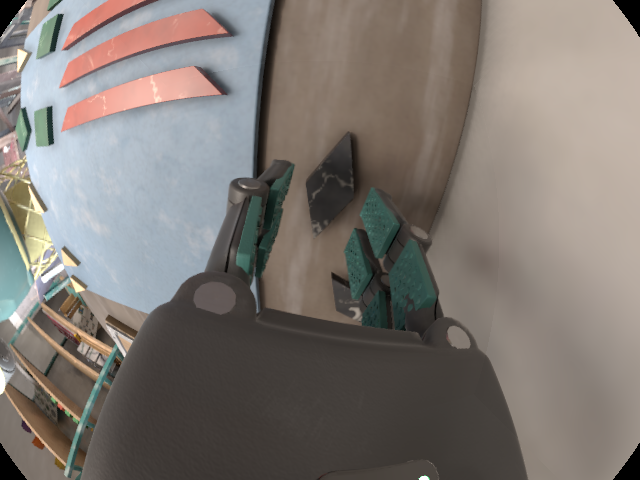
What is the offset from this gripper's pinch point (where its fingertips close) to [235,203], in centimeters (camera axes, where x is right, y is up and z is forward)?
(-3.2, 0.4, -5.0)

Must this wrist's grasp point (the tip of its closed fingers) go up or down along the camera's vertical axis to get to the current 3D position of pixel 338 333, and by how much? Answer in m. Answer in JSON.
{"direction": "down", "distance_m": 0.028}

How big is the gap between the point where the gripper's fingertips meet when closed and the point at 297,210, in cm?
6.0

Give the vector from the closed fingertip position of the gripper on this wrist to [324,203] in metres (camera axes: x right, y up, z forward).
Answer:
(0.002, 0.018, 0.040)

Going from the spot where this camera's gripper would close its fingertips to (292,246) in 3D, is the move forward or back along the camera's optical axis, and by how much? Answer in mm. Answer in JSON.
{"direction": "forward", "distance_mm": 75}

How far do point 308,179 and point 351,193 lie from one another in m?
0.033

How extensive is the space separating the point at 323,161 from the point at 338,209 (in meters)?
0.039

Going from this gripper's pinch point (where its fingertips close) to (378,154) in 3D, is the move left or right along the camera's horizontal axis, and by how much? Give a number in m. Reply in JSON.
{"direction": "right", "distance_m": 0.042}

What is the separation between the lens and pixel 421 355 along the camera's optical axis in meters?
0.038

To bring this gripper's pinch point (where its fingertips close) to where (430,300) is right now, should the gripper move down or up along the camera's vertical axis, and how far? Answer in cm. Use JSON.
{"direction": "down", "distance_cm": 2.7}

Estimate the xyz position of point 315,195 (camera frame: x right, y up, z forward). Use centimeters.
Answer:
(-0.3, 3.3, 16.6)

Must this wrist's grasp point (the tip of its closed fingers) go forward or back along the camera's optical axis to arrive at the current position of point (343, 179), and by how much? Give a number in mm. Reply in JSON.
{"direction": "forward", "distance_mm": 30}

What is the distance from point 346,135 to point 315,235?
82mm

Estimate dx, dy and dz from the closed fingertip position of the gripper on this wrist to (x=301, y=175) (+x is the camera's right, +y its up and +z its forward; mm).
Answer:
(-15, 40, 39)

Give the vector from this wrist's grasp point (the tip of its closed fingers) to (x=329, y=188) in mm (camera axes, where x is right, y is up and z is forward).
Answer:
(6, 28, 34)

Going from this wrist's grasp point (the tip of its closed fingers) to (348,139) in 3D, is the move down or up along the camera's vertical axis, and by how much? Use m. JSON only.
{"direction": "up", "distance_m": 0.059}

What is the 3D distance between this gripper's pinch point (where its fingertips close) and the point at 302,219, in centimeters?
6.2

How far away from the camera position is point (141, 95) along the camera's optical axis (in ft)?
0.355

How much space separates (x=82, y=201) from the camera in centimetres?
16.4

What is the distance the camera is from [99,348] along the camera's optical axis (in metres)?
0.854
